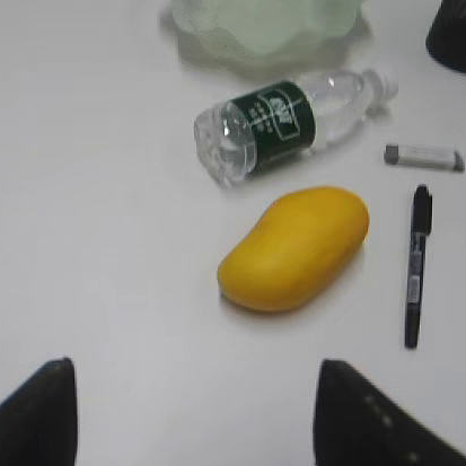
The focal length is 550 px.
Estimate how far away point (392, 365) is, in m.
0.362
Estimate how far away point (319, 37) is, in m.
0.493
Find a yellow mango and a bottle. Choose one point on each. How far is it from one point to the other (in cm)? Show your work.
Yellow mango: at (310, 231), depth ≈ 35.9 cm
Bottle: at (283, 119), depth ≈ 41.5 cm
Gap across the image ≈ 8.6 cm
Depth gap = 41.5 - 35.9 = 5.6 cm
Distance = √(gap across the image² + depth gap²) = √(8.6² + 5.6²) = 10.3 cm
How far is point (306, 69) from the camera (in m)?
0.522
